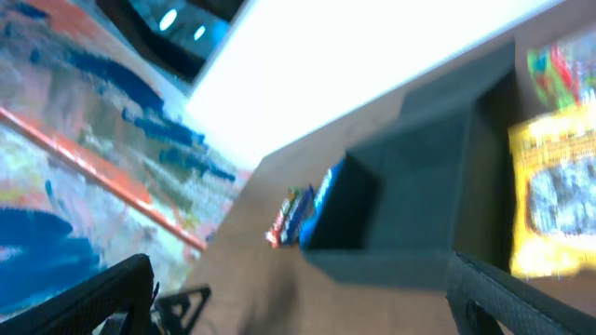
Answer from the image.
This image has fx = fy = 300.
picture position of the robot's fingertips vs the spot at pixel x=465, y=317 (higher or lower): Higher
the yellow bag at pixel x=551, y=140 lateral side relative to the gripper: Right
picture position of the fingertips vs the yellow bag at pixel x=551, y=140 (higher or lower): Lower
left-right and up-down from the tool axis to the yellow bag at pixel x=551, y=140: Right by 9.5 inches, down by 1.0 inches
